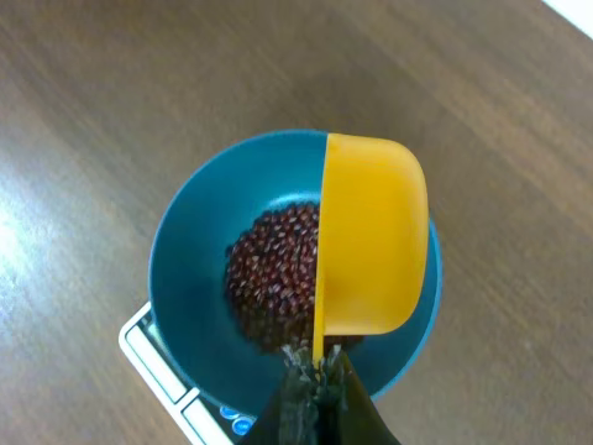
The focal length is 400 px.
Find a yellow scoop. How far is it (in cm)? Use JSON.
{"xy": [373, 192], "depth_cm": 10.8}
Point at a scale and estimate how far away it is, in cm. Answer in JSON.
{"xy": [214, 425], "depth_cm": 29.0}
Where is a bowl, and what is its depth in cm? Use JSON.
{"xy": [263, 174], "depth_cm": 27.9}
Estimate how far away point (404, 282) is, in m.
0.107
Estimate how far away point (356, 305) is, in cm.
10.6
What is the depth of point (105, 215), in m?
0.352
